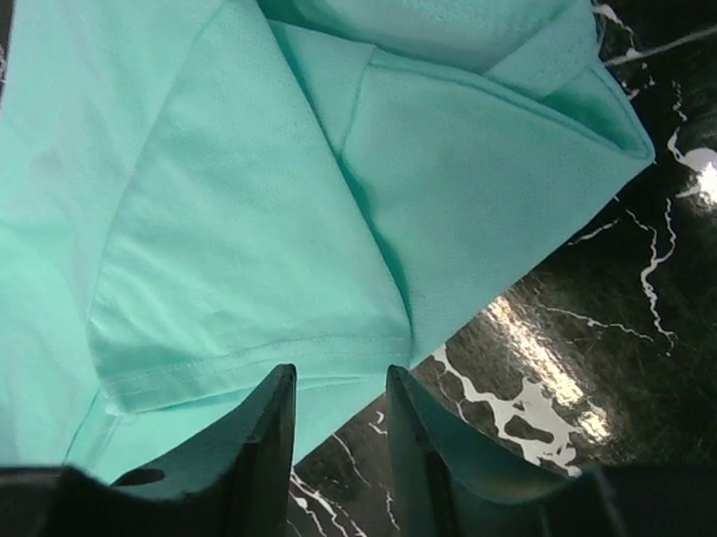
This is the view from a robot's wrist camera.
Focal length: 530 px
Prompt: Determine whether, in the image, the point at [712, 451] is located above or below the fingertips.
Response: below

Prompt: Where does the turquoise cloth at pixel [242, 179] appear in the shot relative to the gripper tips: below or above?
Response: above

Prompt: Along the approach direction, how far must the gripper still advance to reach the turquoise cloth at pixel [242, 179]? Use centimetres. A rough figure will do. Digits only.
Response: 8

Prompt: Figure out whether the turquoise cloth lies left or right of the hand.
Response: left

